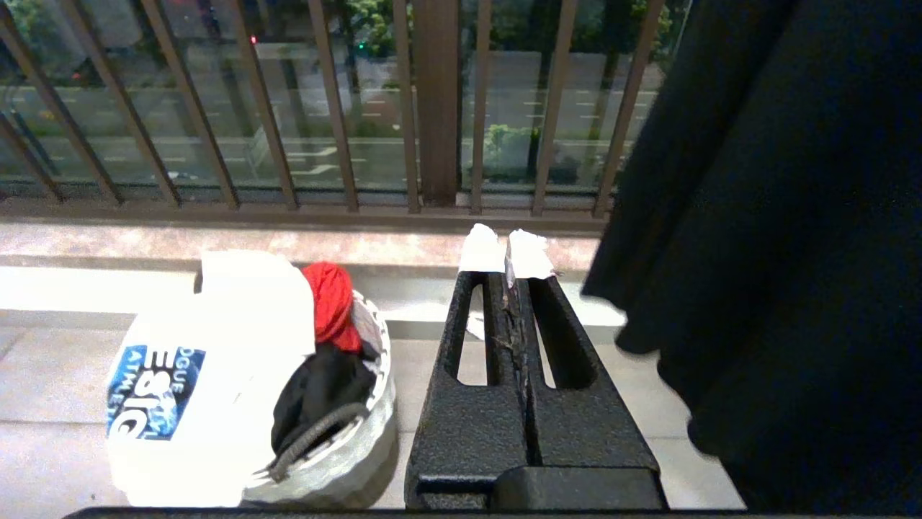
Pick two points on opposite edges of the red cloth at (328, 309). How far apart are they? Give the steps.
Physical size ≈ 6.2 cm
Edges: (315, 312), (351, 305)
Size in pixels = sqrt((351 - 315)^2 + (312 - 305)^2) = 37 px
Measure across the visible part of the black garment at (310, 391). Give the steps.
Physical size ≈ 14.8 cm
Edges: (274, 414), (361, 360)
Size in pixels = sqrt((361 - 274)^2 + (414 - 360)^2) = 102 px
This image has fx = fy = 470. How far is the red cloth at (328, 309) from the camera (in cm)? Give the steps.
Distance = focal length * physical size / size in pixels = 470 * 6.2 / 37 = 78.8 cm
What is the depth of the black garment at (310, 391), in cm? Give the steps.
Distance = focal length * physical size / size in pixels = 470 * 14.8 / 102 = 68.2 cm
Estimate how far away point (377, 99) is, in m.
0.847
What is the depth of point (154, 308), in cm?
72.2
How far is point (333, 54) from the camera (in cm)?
77.5
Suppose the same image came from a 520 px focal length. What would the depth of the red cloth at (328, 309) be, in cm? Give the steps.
Distance = focal length * physical size / size in pixels = 520 * 6.2 / 37 = 87.1 cm
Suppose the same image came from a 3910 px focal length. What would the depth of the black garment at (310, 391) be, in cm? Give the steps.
Distance = focal length * physical size / size in pixels = 3910 * 14.8 / 102 = 567.3 cm
